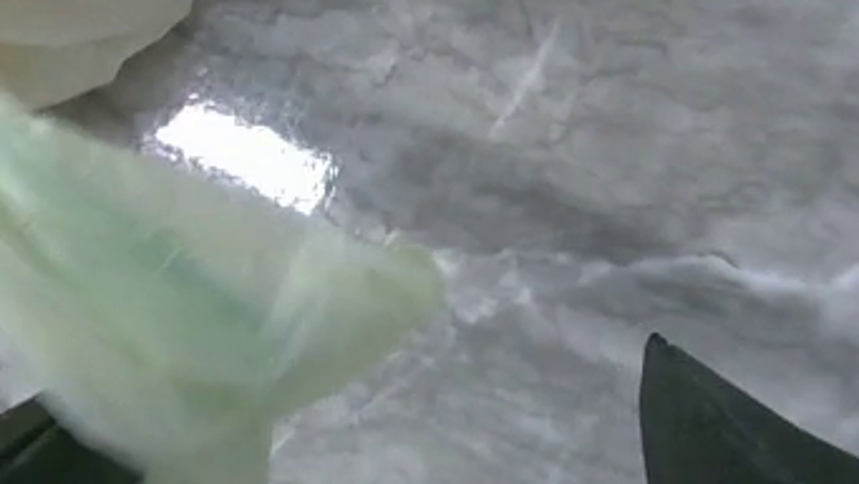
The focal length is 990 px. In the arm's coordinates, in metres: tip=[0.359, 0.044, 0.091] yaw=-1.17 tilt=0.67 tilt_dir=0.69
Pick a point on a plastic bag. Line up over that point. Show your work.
Plastic bag: pixel (177, 308)
Going straight down, the gripper lands at: (490, 244)
Gap right in the image ≈ -0.014 m
Gap up in the image ≈ 0.020 m (as if seen from straight overhead; perspective puts the point's pixel below the landing spot)
Image right, in the arm's axes = (cos(yaw), sin(yaw)) = (cos(-1.17), sin(-1.17)) = (0.390, -0.921)
Image up, in the arm's axes = (-sin(yaw), cos(yaw)) = (0.921, 0.390)
Move = gap right × image right + gap up × image up = -0.014 × (0.390, -0.921) + 0.020 × (0.921, 0.390) = (0.013, 0.021) m
New position = tip + move = (0.359, 0.044) + (0.013, 0.021) = (0.372, 0.065) m
Distance to move = √(0.013² + 0.021²) = 0.025 m
Lined up before the move (within 0.02 m)? 0.025 ≥ 0.02, so no
